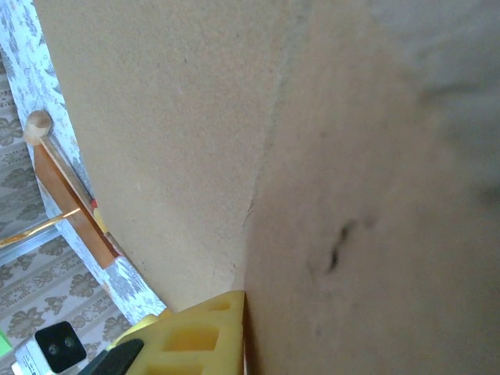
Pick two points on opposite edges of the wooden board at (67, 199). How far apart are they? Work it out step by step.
Actual size: about 20.9 cm
Edges: (34, 152), (111, 262)
Size in the image = sqrt((111 - 34)^2 + (262 - 152)^2) = 134 px
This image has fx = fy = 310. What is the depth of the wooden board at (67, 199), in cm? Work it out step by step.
Depth = focal length * actual size / size in the image = 310 * 20.9 / 134 = 48.4 cm
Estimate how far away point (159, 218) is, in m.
0.14
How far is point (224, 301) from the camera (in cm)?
8.1
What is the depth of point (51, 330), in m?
0.27
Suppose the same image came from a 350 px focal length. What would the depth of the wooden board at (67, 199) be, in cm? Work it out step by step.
Depth = focal length * actual size / size in the image = 350 * 20.9 / 134 = 54.6 cm
